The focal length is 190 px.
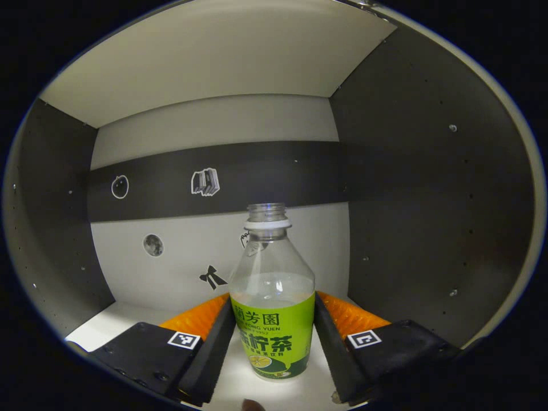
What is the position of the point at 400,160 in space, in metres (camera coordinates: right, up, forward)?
(0.139, 0.057, 0.160)

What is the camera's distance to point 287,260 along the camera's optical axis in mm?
118

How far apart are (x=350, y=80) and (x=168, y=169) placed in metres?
0.342

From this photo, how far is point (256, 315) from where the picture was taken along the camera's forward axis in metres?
0.098

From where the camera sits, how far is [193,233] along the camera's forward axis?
0.870ft

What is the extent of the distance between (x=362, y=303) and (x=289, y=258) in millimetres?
229

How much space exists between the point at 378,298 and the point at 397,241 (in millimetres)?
105

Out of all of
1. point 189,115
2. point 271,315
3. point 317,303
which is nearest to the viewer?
point 271,315

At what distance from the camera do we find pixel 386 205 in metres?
0.195

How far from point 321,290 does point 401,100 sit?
13.82 inches

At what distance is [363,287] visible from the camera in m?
0.240

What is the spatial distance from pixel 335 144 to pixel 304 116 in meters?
0.084

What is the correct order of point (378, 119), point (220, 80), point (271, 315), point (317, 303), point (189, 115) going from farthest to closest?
point (189, 115), point (220, 80), point (378, 119), point (317, 303), point (271, 315)

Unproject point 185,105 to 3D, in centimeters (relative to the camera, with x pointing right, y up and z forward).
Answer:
(-17.1, 22.0, 27.4)

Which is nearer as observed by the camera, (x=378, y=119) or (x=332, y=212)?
(x=378, y=119)

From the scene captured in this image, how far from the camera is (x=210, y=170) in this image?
0.274 meters

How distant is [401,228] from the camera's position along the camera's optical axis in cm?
16.9

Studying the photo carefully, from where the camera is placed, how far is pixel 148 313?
232 mm

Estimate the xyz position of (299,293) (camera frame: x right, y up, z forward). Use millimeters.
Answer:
(17, -65, 107)

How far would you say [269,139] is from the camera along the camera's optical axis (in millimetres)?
293

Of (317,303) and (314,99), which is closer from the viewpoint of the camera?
(317,303)

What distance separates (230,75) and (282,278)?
310 mm

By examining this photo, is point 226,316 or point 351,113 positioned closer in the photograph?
point 226,316
